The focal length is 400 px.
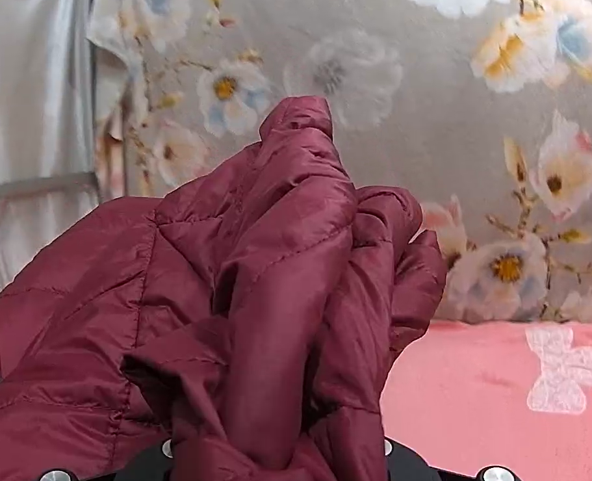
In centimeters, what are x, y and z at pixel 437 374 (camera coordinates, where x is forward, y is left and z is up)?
(65.1, -25.1, -23.1)

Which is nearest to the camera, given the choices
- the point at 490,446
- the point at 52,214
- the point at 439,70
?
the point at 490,446

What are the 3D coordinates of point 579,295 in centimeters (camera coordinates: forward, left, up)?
(68.0, -59.2, -10.0)

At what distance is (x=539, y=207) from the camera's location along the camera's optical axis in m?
0.651

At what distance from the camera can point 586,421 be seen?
443mm

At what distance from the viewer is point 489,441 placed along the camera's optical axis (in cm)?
46.7

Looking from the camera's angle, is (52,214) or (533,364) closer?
(533,364)

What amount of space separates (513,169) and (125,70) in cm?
81.8

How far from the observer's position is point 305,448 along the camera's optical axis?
2.90 inches

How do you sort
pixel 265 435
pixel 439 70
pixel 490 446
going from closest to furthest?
pixel 265 435, pixel 490 446, pixel 439 70

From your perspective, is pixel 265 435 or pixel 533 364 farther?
pixel 533 364

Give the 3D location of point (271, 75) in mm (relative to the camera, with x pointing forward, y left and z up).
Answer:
(722, 42, 315)

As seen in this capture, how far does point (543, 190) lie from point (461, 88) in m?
0.238

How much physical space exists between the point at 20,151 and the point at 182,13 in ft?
1.452

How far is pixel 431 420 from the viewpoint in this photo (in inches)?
21.32

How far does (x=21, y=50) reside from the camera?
0.632 m

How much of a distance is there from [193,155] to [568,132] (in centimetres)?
76.1

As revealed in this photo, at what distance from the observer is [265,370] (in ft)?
0.261

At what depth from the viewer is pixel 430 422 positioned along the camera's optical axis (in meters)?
0.539

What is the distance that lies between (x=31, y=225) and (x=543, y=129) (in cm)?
100.5

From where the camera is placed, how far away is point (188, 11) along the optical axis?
73.6cm

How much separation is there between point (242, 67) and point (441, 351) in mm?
669
